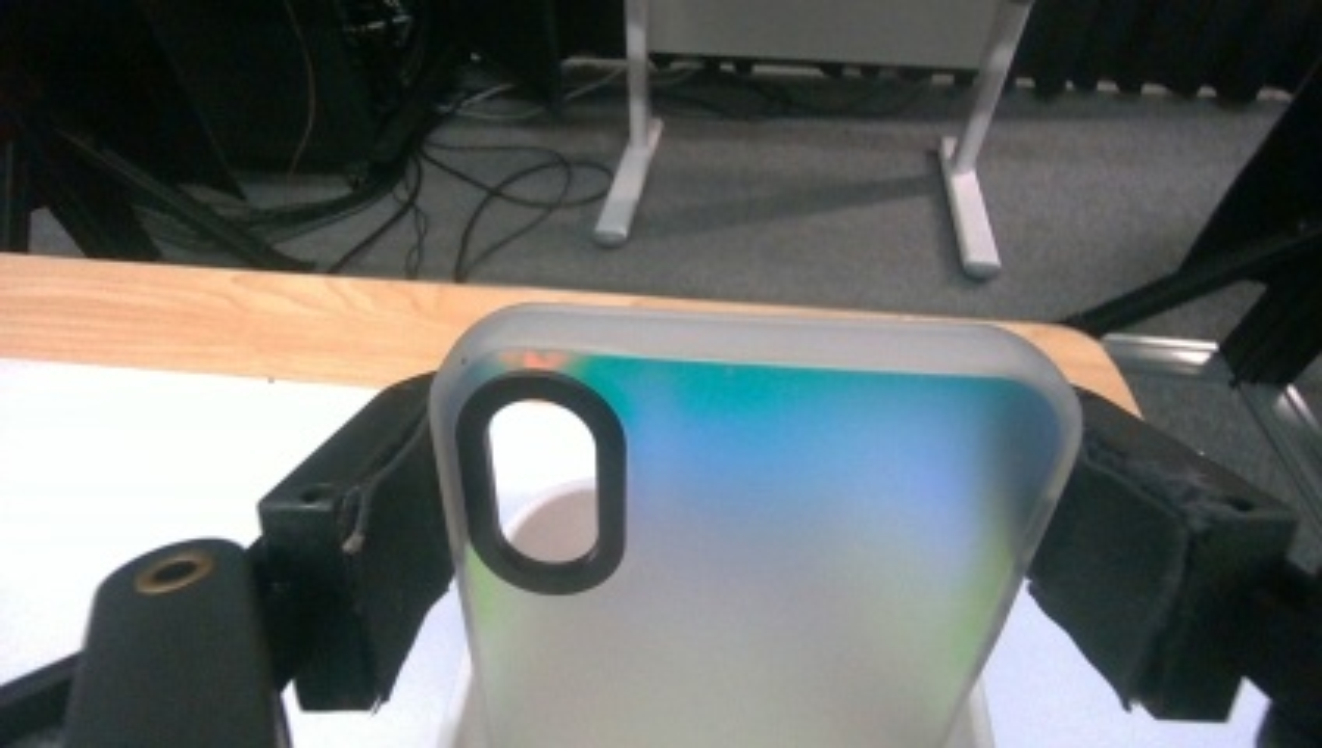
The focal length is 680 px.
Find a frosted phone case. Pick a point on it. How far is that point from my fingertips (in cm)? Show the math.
Where the fingertips would meet: pixel (712, 411), depth: about 11.2 cm
Frosted phone case: pixel (837, 453), depth: about 7.1 cm
Ahead = object depth - fingertip depth = 7.1 - 11.2 = -4.1 cm
Right of the fingertips: about 1.0 cm
Down from the fingertips: about 0.2 cm
Distance = sqrt(ahead^2 + right^2 + down^2) = sqrt((-4.1)^2 + 1.0^2 + 0.2^2) = 4.2 cm
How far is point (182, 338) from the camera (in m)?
0.353
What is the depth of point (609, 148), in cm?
168.1
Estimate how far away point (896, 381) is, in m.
0.067
